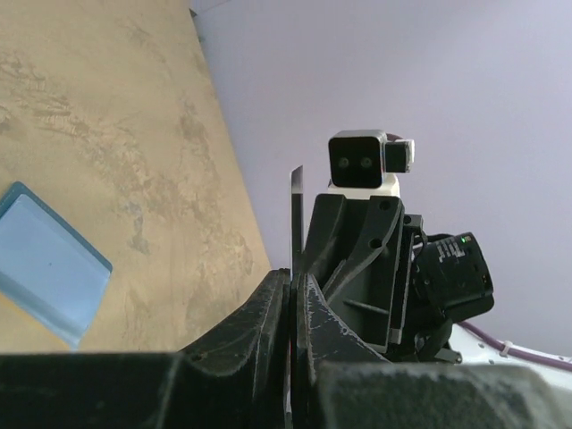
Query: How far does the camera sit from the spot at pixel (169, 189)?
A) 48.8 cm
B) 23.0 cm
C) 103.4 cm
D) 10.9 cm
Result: A
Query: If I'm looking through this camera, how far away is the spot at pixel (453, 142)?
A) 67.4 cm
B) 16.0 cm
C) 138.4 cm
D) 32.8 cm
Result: A
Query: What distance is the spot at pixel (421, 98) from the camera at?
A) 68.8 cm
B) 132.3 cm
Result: A
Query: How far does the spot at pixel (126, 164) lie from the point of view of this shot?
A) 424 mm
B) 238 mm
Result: A
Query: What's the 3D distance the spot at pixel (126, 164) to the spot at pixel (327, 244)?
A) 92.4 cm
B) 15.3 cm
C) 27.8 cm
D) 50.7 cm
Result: C
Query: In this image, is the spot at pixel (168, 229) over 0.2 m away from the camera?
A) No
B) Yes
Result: B
